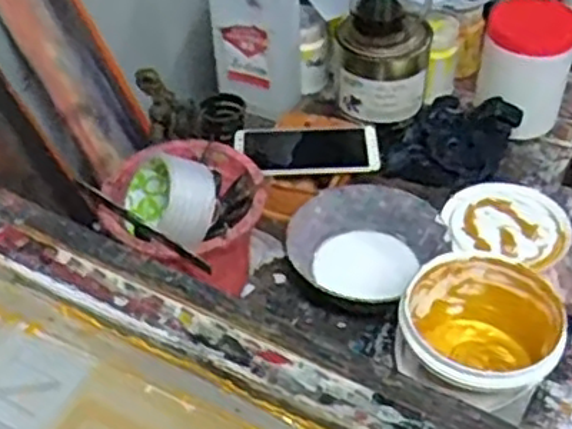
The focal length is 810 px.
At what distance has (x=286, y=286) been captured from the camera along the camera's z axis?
2.732 ft

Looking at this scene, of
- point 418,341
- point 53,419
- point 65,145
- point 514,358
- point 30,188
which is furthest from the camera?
point 65,145

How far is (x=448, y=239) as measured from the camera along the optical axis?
79.6 centimetres

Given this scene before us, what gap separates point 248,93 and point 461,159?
28.5 centimetres

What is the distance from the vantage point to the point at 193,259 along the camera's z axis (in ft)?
2.260

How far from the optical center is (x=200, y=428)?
54.5cm

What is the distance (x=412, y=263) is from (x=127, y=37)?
44.8 cm

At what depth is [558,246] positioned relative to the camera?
2.713 ft

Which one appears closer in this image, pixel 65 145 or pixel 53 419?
pixel 53 419

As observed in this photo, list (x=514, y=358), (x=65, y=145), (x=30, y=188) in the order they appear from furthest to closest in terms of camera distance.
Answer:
(x=65, y=145) > (x=30, y=188) > (x=514, y=358)

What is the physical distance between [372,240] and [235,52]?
31.1 cm

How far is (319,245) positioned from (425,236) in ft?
0.359

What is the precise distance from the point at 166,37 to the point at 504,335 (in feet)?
1.929

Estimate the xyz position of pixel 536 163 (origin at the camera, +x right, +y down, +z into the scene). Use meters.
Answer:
(0.296, -0.060, 0.970)

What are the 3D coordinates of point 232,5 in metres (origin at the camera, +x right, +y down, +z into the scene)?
(-0.063, -0.248, 0.955)

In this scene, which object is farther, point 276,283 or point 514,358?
point 276,283

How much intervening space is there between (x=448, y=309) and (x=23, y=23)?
0.493 m

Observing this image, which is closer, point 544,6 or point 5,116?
point 5,116

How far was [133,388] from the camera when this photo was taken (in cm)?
57.0

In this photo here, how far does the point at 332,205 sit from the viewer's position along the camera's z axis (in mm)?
850

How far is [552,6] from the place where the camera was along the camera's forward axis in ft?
3.153

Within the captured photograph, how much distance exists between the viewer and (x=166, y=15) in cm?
105.3

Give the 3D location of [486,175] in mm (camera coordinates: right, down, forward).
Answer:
(231, -45, 942)
